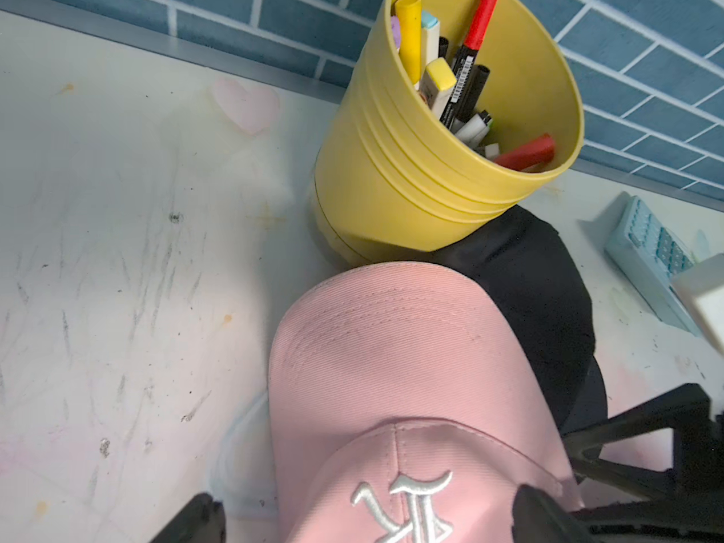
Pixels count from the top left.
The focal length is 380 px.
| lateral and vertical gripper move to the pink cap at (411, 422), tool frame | Right 21 millimetres, down 48 millimetres. |
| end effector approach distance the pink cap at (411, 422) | 69 millimetres. |
